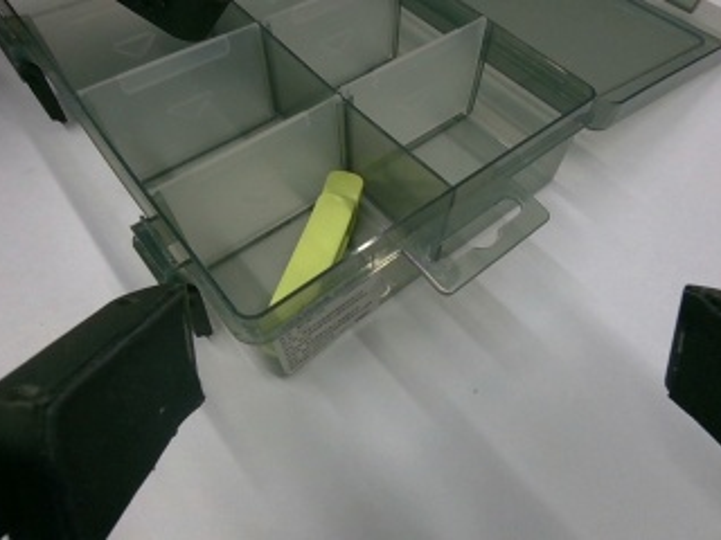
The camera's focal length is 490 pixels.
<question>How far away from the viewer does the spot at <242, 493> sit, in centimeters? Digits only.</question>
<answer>13.1</answer>
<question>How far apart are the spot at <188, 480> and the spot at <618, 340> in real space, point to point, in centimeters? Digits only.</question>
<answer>13.4</answer>
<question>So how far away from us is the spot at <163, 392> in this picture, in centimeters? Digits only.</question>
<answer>7.8</answer>
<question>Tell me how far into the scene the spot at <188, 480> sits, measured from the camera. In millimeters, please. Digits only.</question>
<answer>133</answer>
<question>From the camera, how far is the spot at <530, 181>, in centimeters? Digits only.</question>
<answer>16.5</answer>
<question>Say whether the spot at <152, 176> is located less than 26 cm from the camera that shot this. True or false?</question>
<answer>true</answer>
